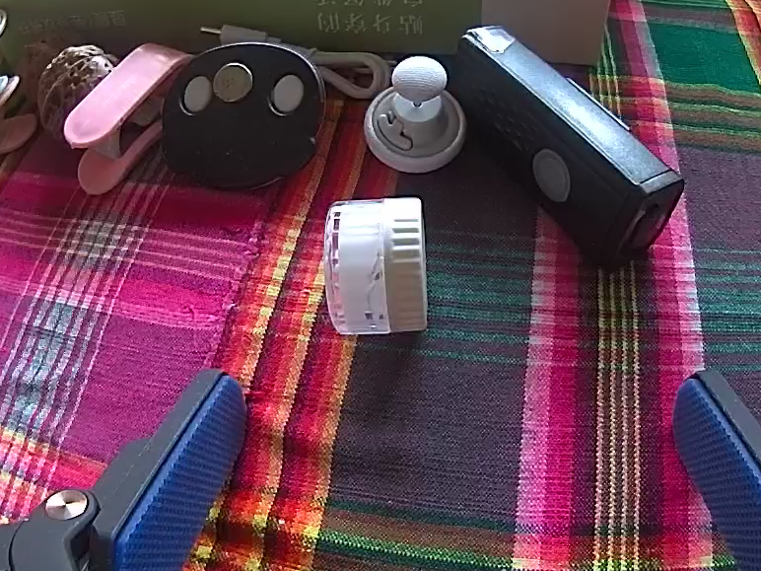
(1) Pushing the pink clip from its right side in the image, would it travel toward the edge or the middle of the photo?
Solution: The edge.
(2) If the pink clip were moved halfway toward the black oval disc, would it then be right of the black oval disc in the camera's view?
Solution: No.
(3) Would a gripper starting at the left edge of the image have less or more risk of hitting the black oval disc than one at the right edge?
Solution: More.
(4) If a loop walks image rows from top to bottom, which of the pink clip or the white ribbed cap at (x=377, y=266) does it hit last?
Solution: The white ribbed cap.
